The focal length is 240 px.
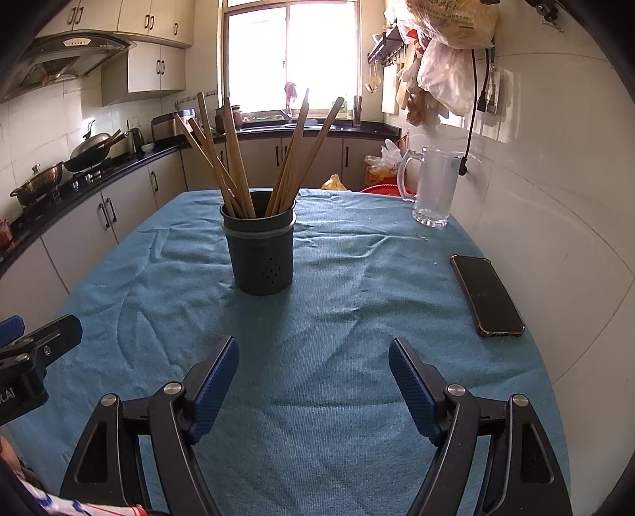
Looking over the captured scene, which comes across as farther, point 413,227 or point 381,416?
point 413,227

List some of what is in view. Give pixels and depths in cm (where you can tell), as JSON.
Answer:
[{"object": "glass mug", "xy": [435, 187]}, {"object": "chopsticks", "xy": [238, 159]}, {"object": "holder", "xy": [260, 252], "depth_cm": 24.7}, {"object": "black phone", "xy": [486, 294], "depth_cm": 27.6}]

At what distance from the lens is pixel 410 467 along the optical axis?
0.436 ft

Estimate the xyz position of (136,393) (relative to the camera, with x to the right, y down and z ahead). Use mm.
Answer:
(-171, 116, 169)

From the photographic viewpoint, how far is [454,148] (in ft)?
2.052

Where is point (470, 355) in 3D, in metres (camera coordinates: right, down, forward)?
(0.170, 0.088, 0.214)

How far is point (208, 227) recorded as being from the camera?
1.394 ft

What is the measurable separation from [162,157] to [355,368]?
1.599m

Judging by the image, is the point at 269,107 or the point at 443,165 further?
the point at 269,107

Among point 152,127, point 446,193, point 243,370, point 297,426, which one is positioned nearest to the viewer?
point 297,426

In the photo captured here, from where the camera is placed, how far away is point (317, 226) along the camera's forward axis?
42.1 centimetres

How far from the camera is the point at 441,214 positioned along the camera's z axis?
43.6 centimetres

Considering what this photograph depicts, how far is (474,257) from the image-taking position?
345mm

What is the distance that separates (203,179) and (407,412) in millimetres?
1746

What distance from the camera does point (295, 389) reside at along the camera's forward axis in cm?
19.4

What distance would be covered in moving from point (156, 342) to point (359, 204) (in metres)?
0.461

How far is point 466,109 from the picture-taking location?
450mm

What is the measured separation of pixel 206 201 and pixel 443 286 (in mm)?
526
